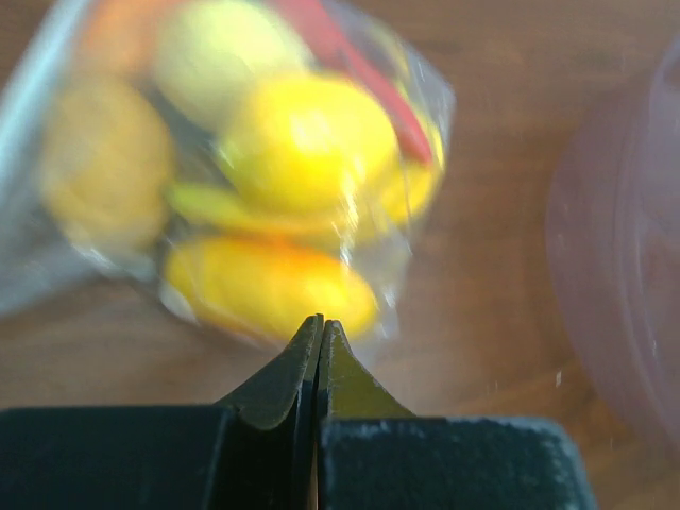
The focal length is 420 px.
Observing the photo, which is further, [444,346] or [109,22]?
[444,346]

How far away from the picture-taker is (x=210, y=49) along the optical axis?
19.1cm

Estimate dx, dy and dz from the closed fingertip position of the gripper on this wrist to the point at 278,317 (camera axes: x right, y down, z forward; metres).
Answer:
(-0.024, 0.003, 0.045)

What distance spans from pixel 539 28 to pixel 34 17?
1.466ft

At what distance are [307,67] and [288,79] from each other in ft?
0.07

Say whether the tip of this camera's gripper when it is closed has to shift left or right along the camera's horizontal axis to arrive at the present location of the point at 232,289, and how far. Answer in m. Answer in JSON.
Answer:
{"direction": "left", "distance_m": 0.047}

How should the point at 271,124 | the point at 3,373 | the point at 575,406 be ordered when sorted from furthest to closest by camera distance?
the point at 575,406 > the point at 3,373 > the point at 271,124

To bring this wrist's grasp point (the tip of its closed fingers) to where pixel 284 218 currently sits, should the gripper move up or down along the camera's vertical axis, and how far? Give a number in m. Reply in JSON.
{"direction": "up", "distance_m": 0.043}

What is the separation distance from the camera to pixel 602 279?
11.53 inches

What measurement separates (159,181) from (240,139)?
0.06 meters

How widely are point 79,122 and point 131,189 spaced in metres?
0.04

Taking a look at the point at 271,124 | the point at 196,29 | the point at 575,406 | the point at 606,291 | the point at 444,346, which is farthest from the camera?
the point at 575,406

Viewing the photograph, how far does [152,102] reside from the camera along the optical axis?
0.662ft

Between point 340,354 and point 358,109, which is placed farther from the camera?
point 358,109

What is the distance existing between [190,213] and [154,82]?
6.5cm

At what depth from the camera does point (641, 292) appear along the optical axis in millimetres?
286

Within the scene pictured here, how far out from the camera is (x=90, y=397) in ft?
0.76

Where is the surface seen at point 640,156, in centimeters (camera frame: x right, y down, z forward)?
(21.4, -7.4, 29.9)

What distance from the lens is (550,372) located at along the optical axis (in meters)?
0.37

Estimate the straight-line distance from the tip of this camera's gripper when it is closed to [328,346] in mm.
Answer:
32

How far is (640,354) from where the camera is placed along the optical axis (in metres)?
0.28

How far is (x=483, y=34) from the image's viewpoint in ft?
1.31

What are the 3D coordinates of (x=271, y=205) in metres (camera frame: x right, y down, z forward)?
(-0.034, -0.024, 0.185)

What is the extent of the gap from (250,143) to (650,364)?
0.955 ft

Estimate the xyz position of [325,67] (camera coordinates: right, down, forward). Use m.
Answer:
(-0.011, -0.096, 0.207)

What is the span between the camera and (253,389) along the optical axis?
0.09m
